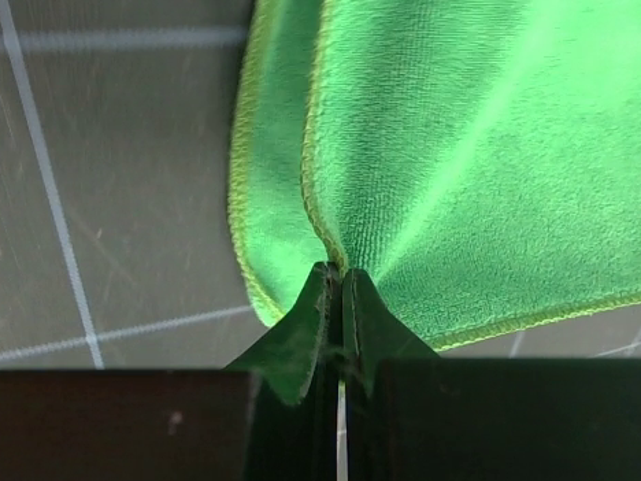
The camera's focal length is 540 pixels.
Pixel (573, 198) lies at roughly 18 cm from the camera.
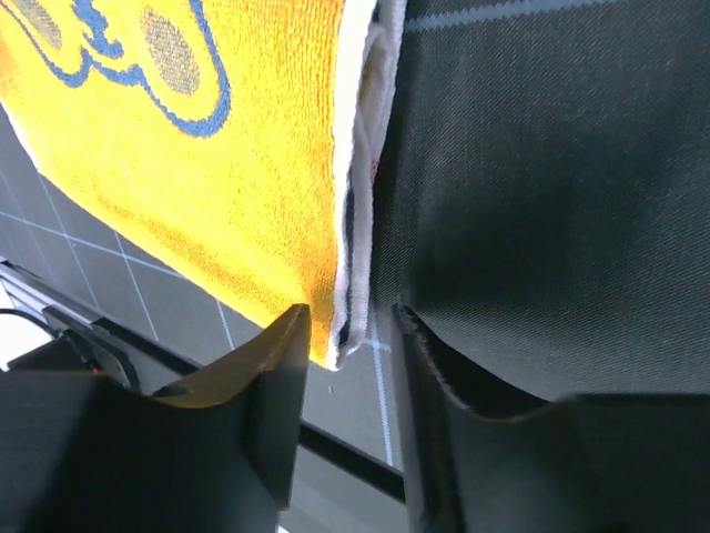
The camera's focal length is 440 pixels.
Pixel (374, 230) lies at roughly 15 cm from the camera.
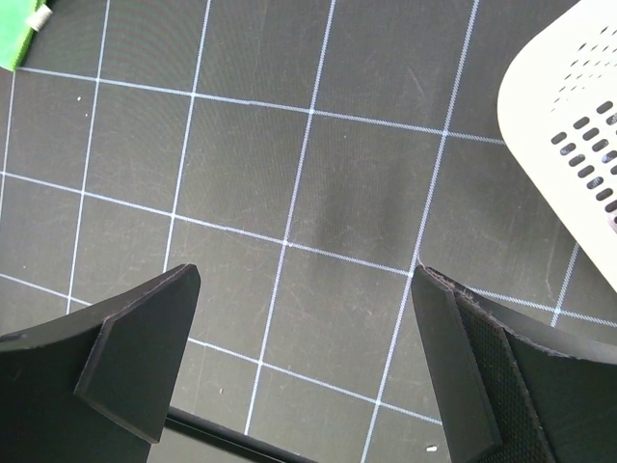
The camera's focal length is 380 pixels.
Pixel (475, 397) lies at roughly 9 cm from the camera.
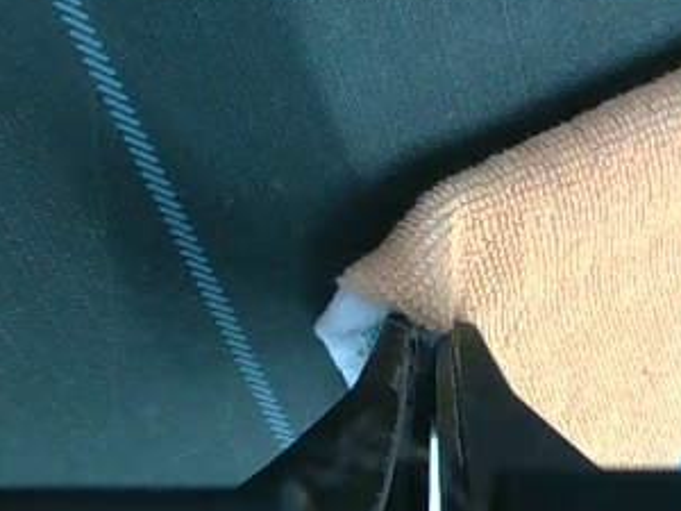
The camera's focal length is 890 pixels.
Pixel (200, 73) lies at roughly 13 cm from the camera.
